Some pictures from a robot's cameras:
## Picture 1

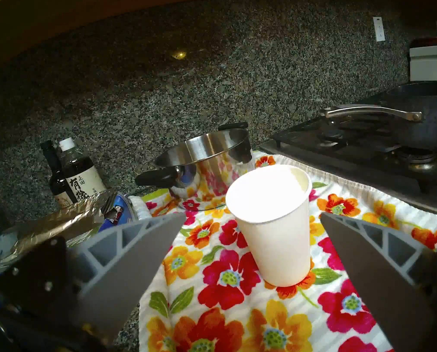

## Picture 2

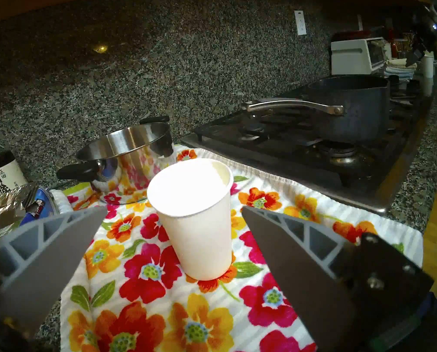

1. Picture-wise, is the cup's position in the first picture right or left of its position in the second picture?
right
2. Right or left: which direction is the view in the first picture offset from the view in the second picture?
left
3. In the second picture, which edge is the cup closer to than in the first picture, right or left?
left
